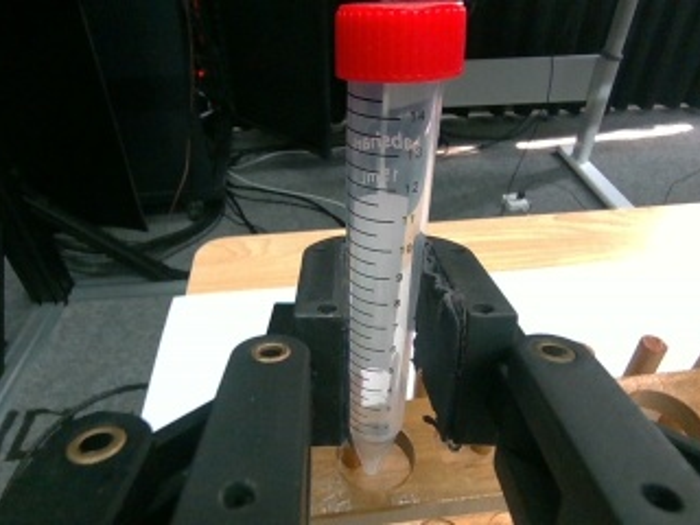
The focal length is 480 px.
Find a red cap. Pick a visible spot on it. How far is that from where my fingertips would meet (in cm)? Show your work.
Where the fingertips would meet: at (379, 294), depth ≈ 11.4 cm
Red cap: at (399, 38), depth ≈ 6.6 cm
Ahead = object depth - fingertip depth = 6.6 - 11.4 = -4.8 cm
Right of the fingertips ≈ -0.1 cm
Down from the fingertips ≈ -3.9 cm
Distance = √(ahead² + right² + down²) = √((-4.8)² + (-0.1)² + (-3.9)²) = 6.2 cm
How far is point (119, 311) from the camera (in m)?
1.217
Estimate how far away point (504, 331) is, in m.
0.073
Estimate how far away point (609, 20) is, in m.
1.850
